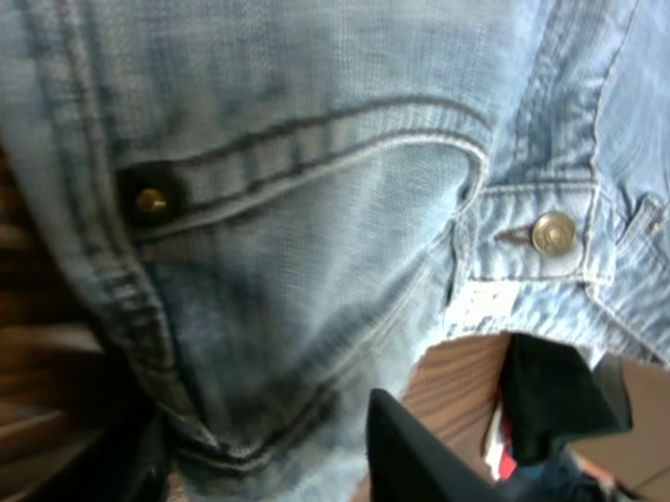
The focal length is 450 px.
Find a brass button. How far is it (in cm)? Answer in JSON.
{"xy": [556, 227], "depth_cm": 17.0}
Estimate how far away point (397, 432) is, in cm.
7.3
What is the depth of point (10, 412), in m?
0.078
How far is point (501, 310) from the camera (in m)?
0.199
